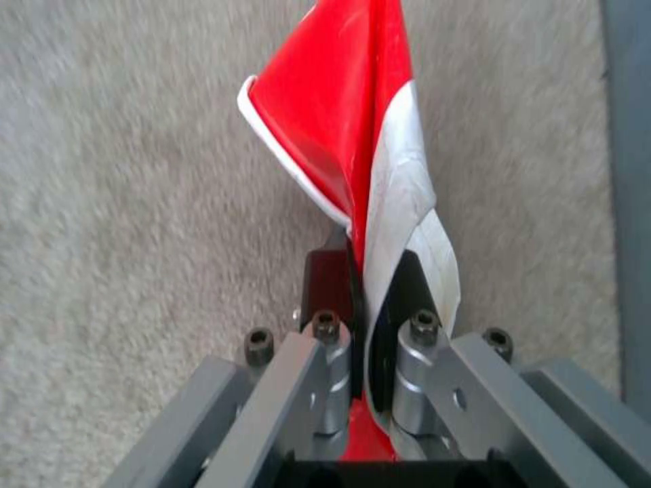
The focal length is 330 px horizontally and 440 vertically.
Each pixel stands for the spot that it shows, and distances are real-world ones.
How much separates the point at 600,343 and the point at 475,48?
0.412ft

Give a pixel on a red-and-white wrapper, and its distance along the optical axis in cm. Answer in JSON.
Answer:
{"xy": [353, 136], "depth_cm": 11.8}

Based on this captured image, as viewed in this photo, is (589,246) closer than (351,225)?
No

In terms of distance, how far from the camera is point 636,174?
0.496 feet

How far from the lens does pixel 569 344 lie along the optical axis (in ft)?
0.515

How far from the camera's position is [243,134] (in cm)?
14.7

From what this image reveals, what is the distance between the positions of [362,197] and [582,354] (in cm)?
12.9

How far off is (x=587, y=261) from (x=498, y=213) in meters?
0.052

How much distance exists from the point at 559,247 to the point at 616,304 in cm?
3.6

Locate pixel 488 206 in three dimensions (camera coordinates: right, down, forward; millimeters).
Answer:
(77, -13, 155)

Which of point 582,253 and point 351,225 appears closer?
point 351,225

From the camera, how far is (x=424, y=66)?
0.509 feet

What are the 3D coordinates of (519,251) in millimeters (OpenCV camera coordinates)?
(93, 3, 156)

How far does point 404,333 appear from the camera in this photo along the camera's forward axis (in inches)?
3.70

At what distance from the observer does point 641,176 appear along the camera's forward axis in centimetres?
14.9

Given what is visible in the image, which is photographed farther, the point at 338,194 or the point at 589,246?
the point at 589,246

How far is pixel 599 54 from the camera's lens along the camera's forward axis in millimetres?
167

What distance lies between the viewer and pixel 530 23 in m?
0.172
